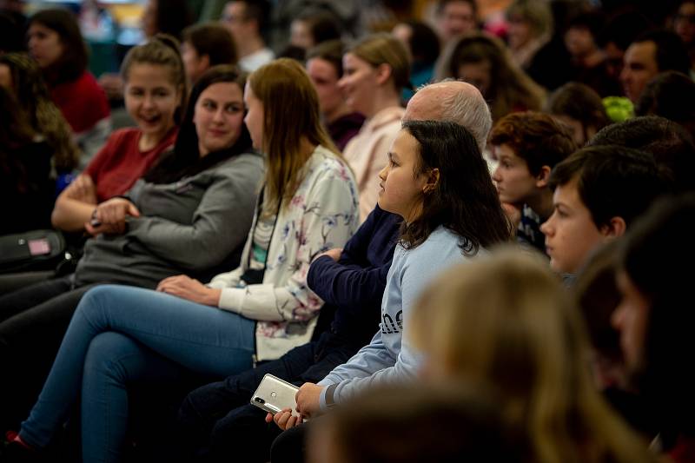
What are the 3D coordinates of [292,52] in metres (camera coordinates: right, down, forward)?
(-0.31, -1.02, 10.62)

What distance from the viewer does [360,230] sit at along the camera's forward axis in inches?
197

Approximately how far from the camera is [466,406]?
6.36ft

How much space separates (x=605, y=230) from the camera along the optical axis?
11.7ft

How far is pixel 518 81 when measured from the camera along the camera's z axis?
8.11 metres

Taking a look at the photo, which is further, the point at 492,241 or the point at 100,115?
the point at 100,115

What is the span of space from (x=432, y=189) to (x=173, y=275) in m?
2.14

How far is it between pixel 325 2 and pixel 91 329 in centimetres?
856

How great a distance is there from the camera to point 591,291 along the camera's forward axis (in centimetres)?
289

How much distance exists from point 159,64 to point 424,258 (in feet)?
11.1

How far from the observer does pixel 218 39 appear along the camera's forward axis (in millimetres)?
9203

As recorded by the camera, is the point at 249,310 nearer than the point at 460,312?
No

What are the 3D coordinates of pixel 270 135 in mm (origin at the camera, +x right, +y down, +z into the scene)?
(-234, -294, 5680)

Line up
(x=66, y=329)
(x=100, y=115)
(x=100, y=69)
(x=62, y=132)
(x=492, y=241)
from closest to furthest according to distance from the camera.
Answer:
1. (x=492, y=241)
2. (x=66, y=329)
3. (x=62, y=132)
4. (x=100, y=115)
5. (x=100, y=69)

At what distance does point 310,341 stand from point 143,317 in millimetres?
509

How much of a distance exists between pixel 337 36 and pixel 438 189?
7.13 metres

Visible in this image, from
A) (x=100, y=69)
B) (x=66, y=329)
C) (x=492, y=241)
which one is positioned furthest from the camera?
(x=100, y=69)

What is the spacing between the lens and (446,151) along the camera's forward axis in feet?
14.0

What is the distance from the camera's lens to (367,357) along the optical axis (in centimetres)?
449

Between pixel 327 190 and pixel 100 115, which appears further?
pixel 100 115

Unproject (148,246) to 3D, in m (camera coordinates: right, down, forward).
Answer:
(-0.67, 0.05, 6.23)

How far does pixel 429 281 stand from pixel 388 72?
3594mm

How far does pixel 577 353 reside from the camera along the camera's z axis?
223 cm
